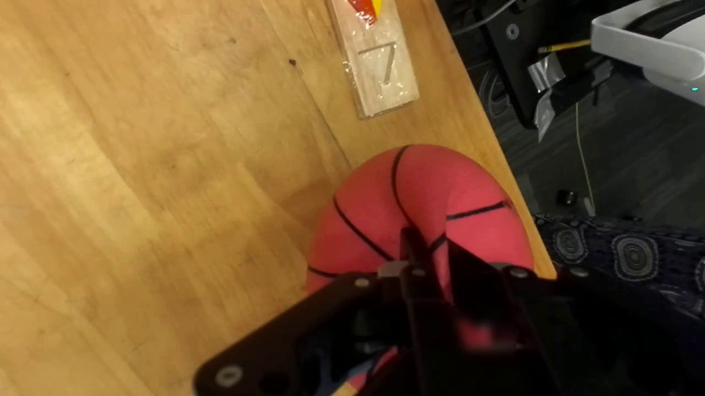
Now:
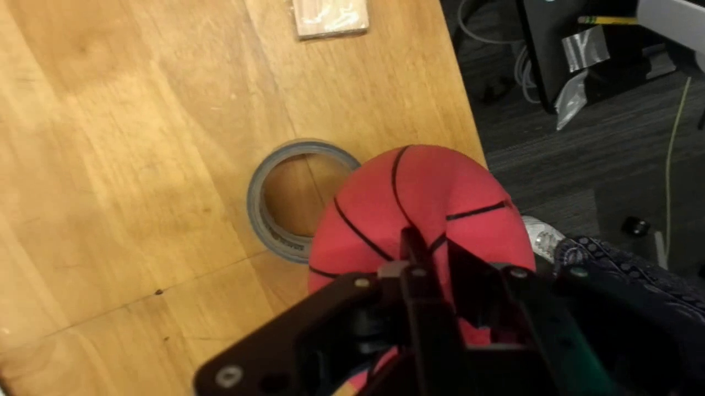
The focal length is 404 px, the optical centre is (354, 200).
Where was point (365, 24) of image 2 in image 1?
[417, 95]
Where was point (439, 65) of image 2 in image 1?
[472, 116]
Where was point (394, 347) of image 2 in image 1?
on the gripper
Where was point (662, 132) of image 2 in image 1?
[567, 113]
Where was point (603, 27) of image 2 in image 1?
[556, 53]
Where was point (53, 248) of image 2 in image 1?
[168, 365]
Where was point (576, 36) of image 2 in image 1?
[538, 63]
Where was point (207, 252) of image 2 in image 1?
hidden
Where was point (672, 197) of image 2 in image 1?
[587, 166]
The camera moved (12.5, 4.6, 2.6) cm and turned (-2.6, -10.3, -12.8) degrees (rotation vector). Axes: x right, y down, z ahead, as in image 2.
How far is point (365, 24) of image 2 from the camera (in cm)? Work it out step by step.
Match in image 1: (417, 95)
Lens distortion: small
Without the rotation = (417, 95) rotated by (2.6, 10.3, 12.8) degrees = (521, 95)
Parallax in x = 521 - 365 = 156 px
Pixels from centre = 521 - 354 = 167 px
Depth = (focal length · move right - pixels from centre · move ahead) / parallax = (404 · 12.5 - 167 · 2.6) / 156 = (5050 - 434.2) / 156 = 4615.8 / 156 = 29.6 cm
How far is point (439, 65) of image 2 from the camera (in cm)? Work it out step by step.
Match in image 1: (472, 116)
Lens distortion: small
Without the rotation = (472, 116) rotated by (2.6, 10.3, 12.8) degrees = (577, 129)
Parallax in x = 577 - 439 = 138 px
Pixels from centre = 577 - 354 = 223 px
Depth = (focal length · move right - pixels from centre · move ahead) / parallax = (404 · 12.5 - 223 · 2.6) / 138 = (5050 - 579.8) / 138 = 4470.2 / 138 = 32.4 cm
